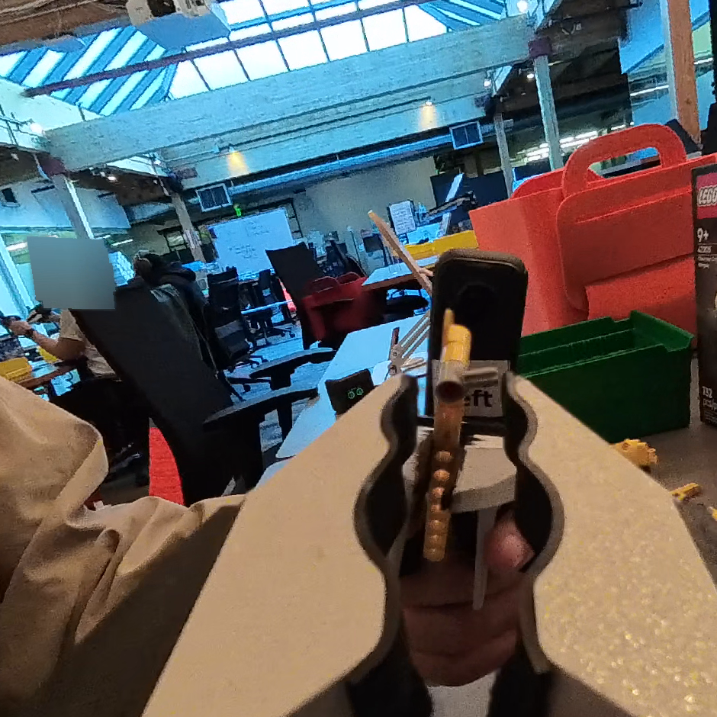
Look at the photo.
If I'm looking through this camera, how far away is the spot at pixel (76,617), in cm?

41.0 centimetres

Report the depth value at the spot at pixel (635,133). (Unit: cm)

79.9 centimetres

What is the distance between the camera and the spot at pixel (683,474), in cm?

52.5 centimetres

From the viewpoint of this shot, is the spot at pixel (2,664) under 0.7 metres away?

Yes

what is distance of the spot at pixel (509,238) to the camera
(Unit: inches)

37.3 inches

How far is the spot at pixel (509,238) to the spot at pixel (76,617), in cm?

76.1 centimetres

